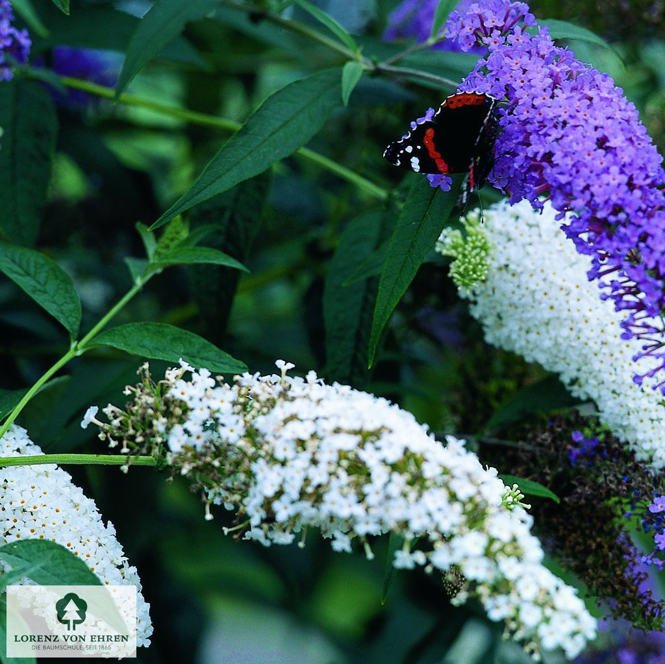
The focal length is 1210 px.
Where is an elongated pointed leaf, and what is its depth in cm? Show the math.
Position in the image: (265, 137)
Edges: (152, 226), (339, 75)
Size in the image = √((339 - 152)² + (226 - 75)²) = 240 px
Physical size ≈ 7.5 cm
Depth = focal length × physical size / size in the image = 1210 × 7.5 / 240 = 37.8 cm
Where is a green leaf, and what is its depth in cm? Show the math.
Position in the image: (411, 246)
Edges: (369, 363), (453, 176)
Size in the image = √((453 - 369)² + (363 - 176)²) = 205 px
Physical size ≈ 6.0 cm
Depth = focal length × physical size / size in the image = 1210 × 6.0 / 205 = 35.4 cm
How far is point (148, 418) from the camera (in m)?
0.335
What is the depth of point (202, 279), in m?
0.432
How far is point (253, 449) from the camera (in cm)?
32.7
